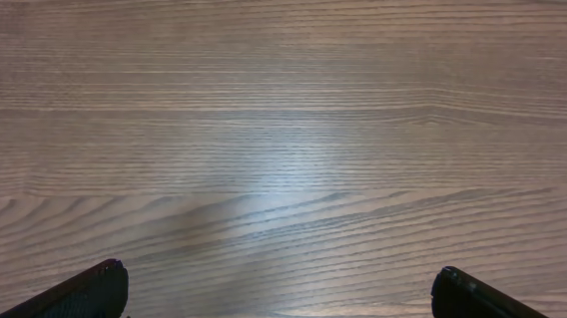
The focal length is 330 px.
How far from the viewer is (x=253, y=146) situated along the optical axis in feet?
1.161

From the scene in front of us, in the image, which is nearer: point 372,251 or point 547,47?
point 372,251

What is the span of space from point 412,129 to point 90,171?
357mm

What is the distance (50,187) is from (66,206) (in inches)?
0.99

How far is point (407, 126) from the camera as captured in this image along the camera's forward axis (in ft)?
1.261

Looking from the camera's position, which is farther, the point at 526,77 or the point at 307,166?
the point at 526,77

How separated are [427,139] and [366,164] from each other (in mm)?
84

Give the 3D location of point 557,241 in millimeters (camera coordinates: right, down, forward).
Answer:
(329, 100, 385)

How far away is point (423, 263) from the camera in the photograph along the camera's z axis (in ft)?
1.171

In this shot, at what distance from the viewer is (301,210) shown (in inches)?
13.72

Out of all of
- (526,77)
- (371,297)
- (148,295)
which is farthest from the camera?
(526,77)

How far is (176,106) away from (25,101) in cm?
15.1

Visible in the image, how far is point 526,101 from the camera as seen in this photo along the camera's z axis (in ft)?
1.357

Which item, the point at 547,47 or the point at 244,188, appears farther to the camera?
the point at 547,47

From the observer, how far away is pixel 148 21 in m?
0.363

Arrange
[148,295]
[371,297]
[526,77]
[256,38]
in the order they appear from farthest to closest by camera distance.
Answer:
[526,77]
[256,38]
[371,297]
[148,295]

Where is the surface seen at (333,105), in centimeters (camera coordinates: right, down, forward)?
(5.8, -6.2, 37.6)

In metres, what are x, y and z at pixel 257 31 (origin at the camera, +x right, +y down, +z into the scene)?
(-0.031, -0.149, 0.379)

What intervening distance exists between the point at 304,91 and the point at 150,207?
8.26 inches

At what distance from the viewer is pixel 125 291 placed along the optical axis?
0.095m

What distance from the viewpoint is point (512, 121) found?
406 millimetres

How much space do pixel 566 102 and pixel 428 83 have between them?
195mm

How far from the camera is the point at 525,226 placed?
15.05 inches
